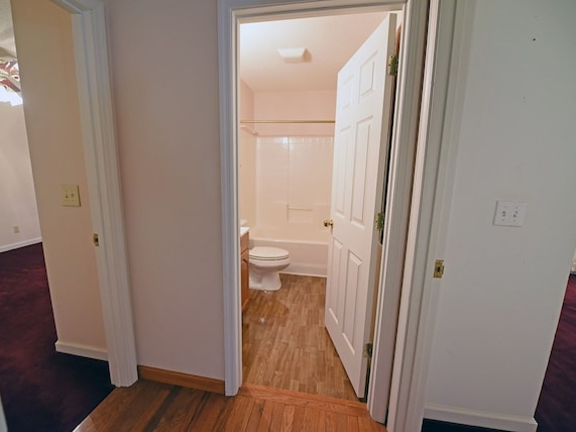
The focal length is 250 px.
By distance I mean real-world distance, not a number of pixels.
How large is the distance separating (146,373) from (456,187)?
77.4 inches

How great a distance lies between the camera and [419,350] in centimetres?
115

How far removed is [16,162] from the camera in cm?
364

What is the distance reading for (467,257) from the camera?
1.21 m

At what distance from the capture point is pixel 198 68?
117 cm

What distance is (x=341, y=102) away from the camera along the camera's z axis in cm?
180

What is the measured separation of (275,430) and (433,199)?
4.30 ft

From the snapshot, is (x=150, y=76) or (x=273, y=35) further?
(x=273, y=35)

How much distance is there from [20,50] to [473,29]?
2269 mm

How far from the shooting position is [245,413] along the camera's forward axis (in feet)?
4.39

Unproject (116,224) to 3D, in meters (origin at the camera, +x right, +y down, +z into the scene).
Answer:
(-0.90, 0.05, 1.29)

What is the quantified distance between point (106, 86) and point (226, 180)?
29.0 inches

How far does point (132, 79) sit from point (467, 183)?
1.64m

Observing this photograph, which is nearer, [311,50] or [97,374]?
[97,374]

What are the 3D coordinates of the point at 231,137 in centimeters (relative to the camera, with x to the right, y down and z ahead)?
(-27, -37, 120)

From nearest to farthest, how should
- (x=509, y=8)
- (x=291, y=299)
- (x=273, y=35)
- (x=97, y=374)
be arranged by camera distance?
(x=509, y=8) < (x=97, y=374) < (x=273, y=35) < (x=291, y=299)

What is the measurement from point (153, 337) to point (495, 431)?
6.13 feet

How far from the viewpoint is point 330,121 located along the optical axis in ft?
10.6

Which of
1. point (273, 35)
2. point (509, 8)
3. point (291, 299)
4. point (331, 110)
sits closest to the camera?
point (509, 8)

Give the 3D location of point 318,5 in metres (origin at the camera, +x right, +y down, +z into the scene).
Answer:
(0.13, -0.91, 1.10)

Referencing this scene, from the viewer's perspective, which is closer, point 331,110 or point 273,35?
point 273,35

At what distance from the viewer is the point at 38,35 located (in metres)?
1.32

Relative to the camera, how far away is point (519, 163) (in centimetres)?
113
